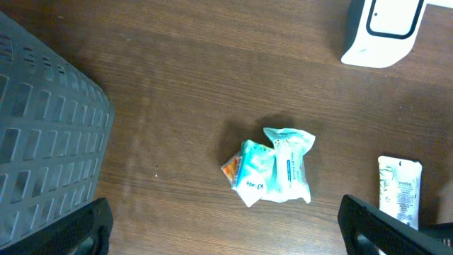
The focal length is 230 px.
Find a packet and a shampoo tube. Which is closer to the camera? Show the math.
Packet: at (293, 141), depth: about 35.1 cm
Shampoo tube: at (400, 171), depth: about 38.8 cm
Comparison: 35.1 < 38.8
Closer to the camera: packet
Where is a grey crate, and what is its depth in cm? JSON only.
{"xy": [57, 112], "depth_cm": 22.9}
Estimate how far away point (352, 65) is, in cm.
40.7
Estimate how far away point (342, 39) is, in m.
0.410
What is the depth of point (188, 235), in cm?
37.7
